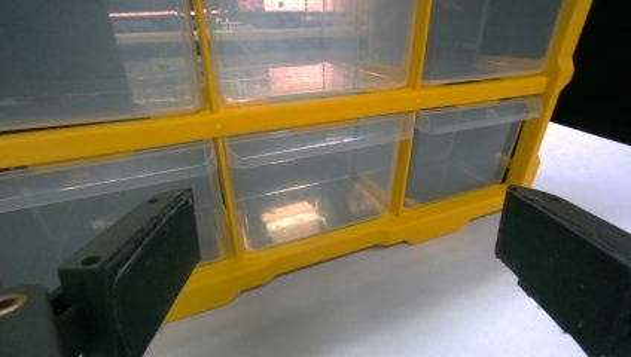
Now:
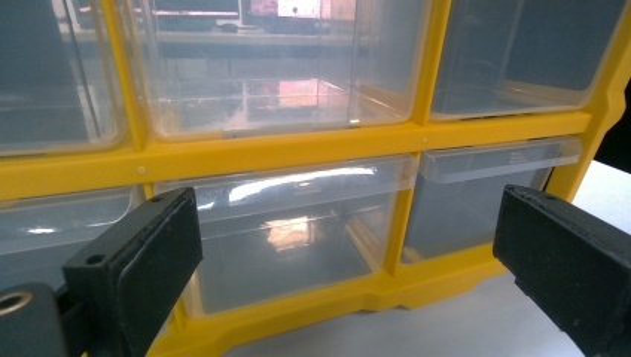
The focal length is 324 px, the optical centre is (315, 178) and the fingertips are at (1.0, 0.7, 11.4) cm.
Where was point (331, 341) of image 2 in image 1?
[353, 268]
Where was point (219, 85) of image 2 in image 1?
[258, 69]
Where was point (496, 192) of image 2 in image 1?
[477, 149]
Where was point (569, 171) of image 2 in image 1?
[534, 125]
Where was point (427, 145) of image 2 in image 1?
[421, 104]
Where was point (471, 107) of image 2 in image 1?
[453, 75]
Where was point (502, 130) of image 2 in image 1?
[478, 91]
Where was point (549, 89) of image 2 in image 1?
[514, 59]
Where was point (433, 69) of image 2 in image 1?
[422, 45]
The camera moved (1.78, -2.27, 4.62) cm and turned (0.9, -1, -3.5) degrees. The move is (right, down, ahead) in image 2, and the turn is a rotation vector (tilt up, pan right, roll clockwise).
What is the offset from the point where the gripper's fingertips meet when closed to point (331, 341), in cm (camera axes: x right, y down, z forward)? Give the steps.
Same point in image 1: (353, 268)
Lens distortion: small
With the camera's turn undone = (353, 268) rotated by (-0.9, 1, 3.5) degrees = (353, 276)
Parallax in y = 276 − 341 = -65 px
Pixels from centre = 276 − 178 = 98 px
Depth = (focal length × move down − pixels from centre × move ahead) / parallax = (324 × (-2.27) − 98 × 4.62) / (-65) = (-735.48 − 452.76) / (-65) = -1188.24 / (-65) = 18.3 cm
Right of the camera = (x − centre x) × depth / focal length = (331 − 315) × 18.3 / 324 = 0.9 cm
Down from the camera = (y − centre y) × depth / focal length = (341 − 178) × 18.3 / 324 = 9.2 cm
From the fingertips = (right, down, depth) − fingertips = (0.9, 9.2, 18.3) − (1.0, 0.7, 11.4) = (-0.1, 8.5, 6.9) cm
Would the fingertips close on that exact spot? no
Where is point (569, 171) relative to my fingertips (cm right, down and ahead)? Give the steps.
Same point in image 1: (534, 125)
Lens distortion: small
With the camera's turn undone = (534, 125) rotated by (-0.9, 1, 3.5) degrees = (545, 143)
Parallax in y = 143 − 171 = -28 px
Pixels from centre = 143 − 178 = -35 px
Depth = (focal length × move down − pixels from centre × move ahead) / parallax = (324 × (-2.27) − (-35) × 4.62) / (-28) = (-735.48 − (-161.7)) / (-28) = -573.78 / (-28) = 20.5 cm
Right of the camera = (x − centre x) × depth / focal length = (569 − 315) × 20.5 / 324 = 16.1 cm
Down from the camera = (y − centre y) × depth / focal length = (171 − 178) × 20.5 / 324 = -0.4 cm
From the fingertips = (right, down, depth) − fingertips = (16.1, -0.4, 20.5) − (1.0, 0.7, 11.4) = (15.1, -1.1, 9.1) cm
Would the fingertips close on that exact spot? no
